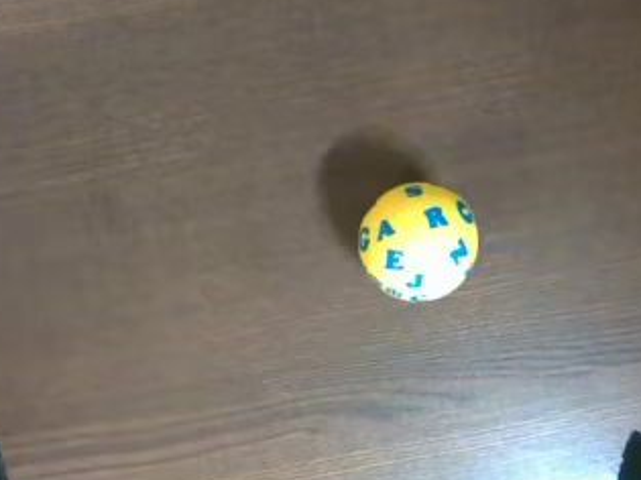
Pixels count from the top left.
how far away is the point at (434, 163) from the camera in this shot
408 mm from the camera.
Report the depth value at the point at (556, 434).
Somewhere near 410 mm.
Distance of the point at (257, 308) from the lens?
Depth: 404 mm.
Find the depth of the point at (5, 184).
The camera is 399 mm from the point at (5, 184).
